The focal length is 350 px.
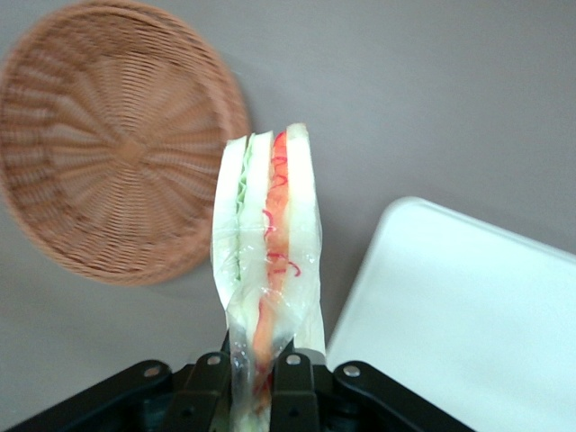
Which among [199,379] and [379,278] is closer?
[199,379]

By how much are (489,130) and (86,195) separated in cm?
46.3

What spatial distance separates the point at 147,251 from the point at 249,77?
0.759ft

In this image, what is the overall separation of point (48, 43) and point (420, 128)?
1.313 feet

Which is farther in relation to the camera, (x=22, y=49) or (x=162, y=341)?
(x=162, y=341)

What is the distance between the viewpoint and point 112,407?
0.093 metres

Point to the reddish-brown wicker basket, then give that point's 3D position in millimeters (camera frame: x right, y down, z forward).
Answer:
(109,153), at (-210, -78, 403)

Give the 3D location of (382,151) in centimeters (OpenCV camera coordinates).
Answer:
(10.1, -7.6, 38.6)

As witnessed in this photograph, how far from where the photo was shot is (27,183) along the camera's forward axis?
0.397 meters

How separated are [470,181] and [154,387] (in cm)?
37.8

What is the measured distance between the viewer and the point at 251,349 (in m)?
0.131

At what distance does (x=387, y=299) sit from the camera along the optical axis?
0.411 meters

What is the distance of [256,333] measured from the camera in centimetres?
13.3

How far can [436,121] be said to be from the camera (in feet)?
1.230

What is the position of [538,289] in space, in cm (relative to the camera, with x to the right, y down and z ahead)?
(28.0, 7.7, 39.0)

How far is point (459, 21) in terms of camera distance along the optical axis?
0.357 metres

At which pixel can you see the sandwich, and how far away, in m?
(268, 244), 0.147 m

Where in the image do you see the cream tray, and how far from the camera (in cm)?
(468, 315), 40.4 cm

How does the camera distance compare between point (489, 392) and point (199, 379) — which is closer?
point (199, 379)

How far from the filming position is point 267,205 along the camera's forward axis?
15.4 centimetres
